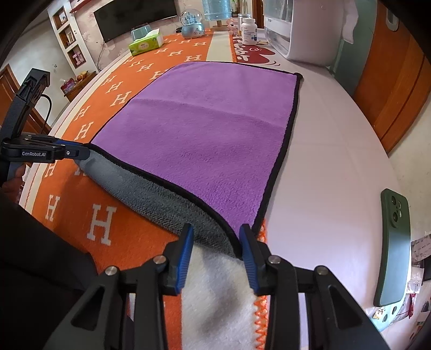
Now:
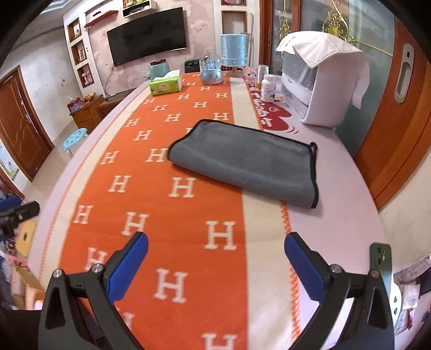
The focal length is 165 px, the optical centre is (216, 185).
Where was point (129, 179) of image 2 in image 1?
[92, 125]
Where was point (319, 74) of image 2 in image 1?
[296, 3]
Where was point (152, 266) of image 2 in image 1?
[89, 202]
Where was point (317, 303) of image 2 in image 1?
hidden
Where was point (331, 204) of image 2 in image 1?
[320, 129]
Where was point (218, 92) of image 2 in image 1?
[197, 42]
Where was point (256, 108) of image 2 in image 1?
[234, 49]
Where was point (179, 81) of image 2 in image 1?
[159, 38]
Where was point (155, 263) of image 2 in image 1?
[92, 198]
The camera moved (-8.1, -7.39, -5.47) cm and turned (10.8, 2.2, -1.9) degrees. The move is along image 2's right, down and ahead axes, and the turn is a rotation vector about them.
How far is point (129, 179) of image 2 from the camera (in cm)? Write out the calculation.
In image 1: (92, 125)
Lens distortion: too large to triangulate
Depth ≈ 32.4 cm
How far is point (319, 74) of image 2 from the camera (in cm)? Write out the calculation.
In image 1: (296, 3)
Lens distortion: too large to triangulate
Depth ≈ 28.1 cm
